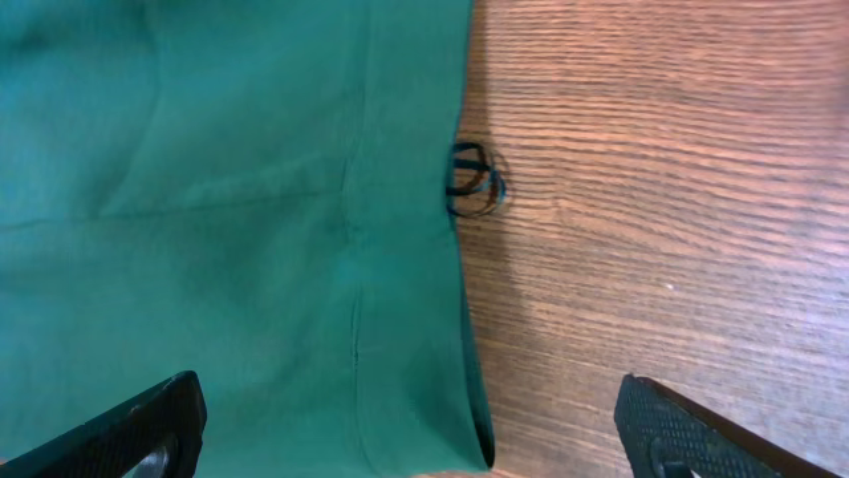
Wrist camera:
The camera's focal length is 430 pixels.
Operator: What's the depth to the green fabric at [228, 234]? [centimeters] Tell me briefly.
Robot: Close to 19.0 cm.
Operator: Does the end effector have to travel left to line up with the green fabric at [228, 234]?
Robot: yes
